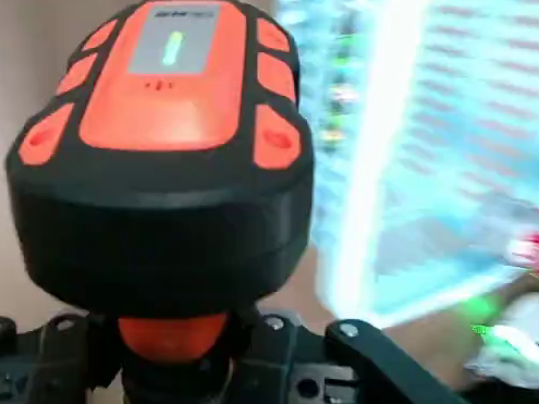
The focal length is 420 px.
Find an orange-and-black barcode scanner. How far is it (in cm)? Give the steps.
Pixel: (161, 173)
Edges: (8, 156), (311, 156)
Span in the image = 311 − 8 = 303 px
True span ≈ 5.7 cm
Distance from the camera = focal length × true span / span in the image = 420 × 5.7 / 303 = 7.9 cm
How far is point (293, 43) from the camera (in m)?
0.119
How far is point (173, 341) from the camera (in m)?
0.100
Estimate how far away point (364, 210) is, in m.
0.273
